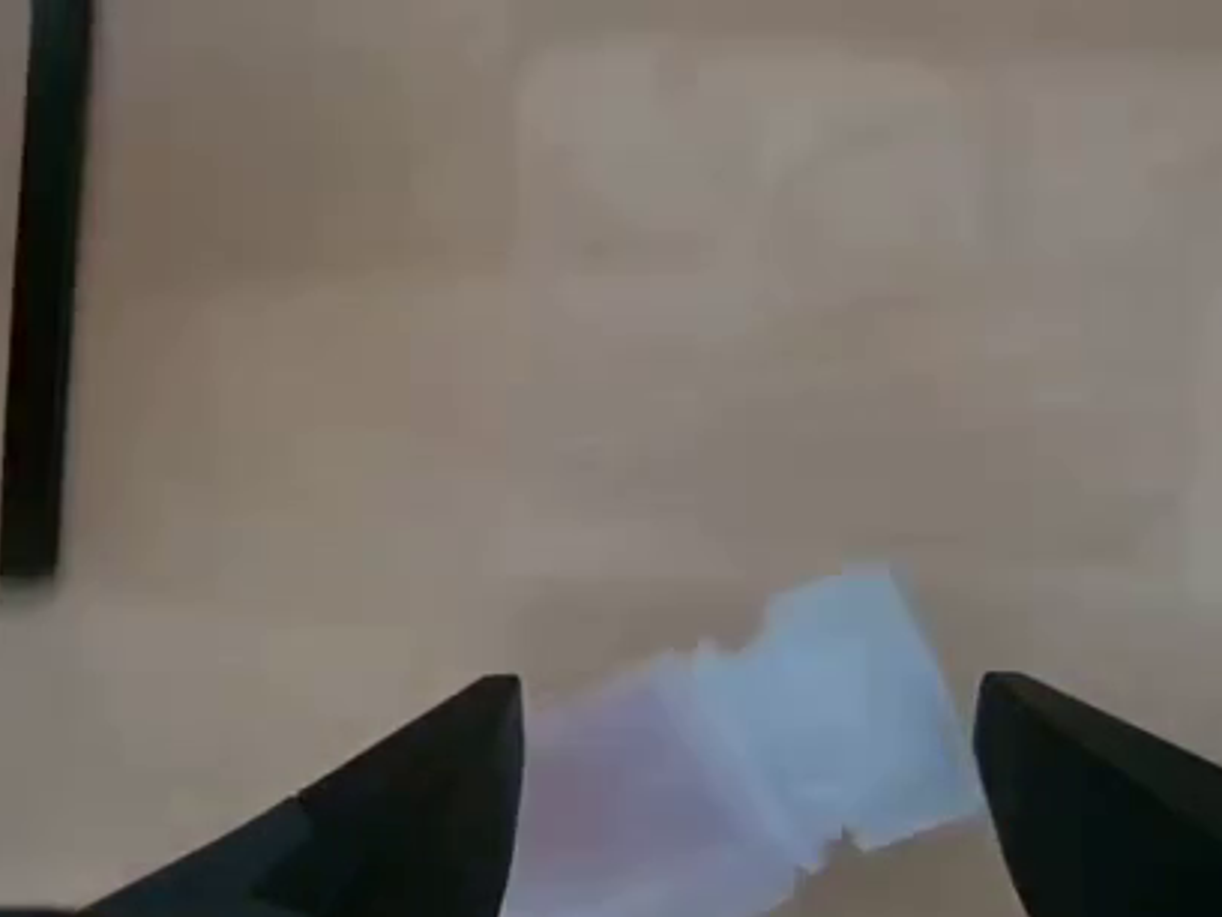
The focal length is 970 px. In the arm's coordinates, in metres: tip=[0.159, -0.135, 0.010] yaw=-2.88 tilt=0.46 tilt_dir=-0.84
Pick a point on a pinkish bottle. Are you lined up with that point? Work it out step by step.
Pinkish bottle: pixel (723, 786)
Spot straight below the gripper: (770, 691)
Error right in the image ≈ -0.007 m
Error up in the image ≈ -0.013 m
Image right, in the arm's axes = (cos(yaw), sin(yaw)) = (cos(-2.88), sin(-2.88)) = (-0.966, -0.259)
Image up, in the arm's axes = (-sin(yaw), cos(yaw)) = (0.259, -0.966)
Move = error right * image right + error up * image up = -0.007 * (-0.966, -0.259) + (-0.013) * (0.259, -0.966) = (0.003, 0.014) m
Goal = tip + move = (0.159, -0.135) + (0.003, 0.014) = (0.162, -0.121) m
Length of the move = sqrt(0.003^2 + 0.014^2) = 0.014 m
Lined up (within 0.02 m)? 0.014 < 0.02, so yes
